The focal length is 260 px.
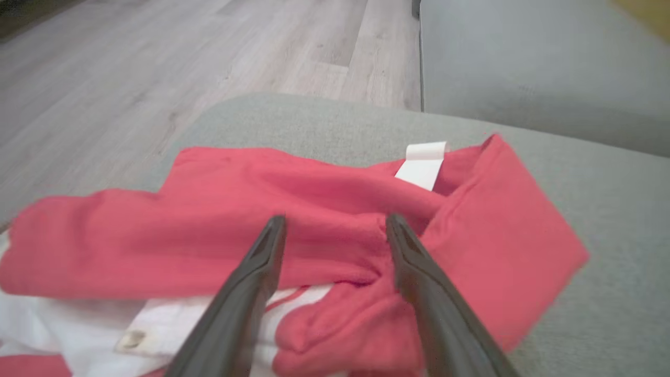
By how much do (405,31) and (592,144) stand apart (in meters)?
1.334

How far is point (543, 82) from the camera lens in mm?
406

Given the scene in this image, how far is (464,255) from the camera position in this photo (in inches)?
3.67

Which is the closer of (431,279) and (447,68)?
(431,279)

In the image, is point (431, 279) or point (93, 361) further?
point (93, 361)

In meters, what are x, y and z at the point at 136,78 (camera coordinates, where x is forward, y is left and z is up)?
(0.925, 0.738, 0.452)

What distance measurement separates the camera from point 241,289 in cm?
6.9

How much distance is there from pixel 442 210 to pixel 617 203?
0.227 m

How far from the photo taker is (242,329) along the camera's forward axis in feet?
0.205

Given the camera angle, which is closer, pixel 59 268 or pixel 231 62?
pixel 59 268

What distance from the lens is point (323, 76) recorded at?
1002mm

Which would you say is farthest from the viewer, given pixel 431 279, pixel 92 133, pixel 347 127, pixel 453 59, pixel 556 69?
pixel 92 133

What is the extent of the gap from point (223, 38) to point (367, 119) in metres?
1.201

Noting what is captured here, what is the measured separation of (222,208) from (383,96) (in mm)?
965

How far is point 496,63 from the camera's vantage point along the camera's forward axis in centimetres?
44.6

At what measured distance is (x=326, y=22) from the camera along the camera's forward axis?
129.2cm

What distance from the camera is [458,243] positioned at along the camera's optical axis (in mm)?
95

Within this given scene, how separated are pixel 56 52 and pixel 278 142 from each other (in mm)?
1485

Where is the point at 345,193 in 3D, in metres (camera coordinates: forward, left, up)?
(0.111, -0.005, 0.002)

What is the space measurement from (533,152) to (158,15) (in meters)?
1.723

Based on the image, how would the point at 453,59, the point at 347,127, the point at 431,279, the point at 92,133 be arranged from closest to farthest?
1. the point at 431,279
2. the point at 347,127
3. the point at 453,59
4. the point at 92,133

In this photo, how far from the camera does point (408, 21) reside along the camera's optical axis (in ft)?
4.551

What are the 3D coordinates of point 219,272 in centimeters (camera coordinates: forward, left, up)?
(10.4, 4.7, -3.0)
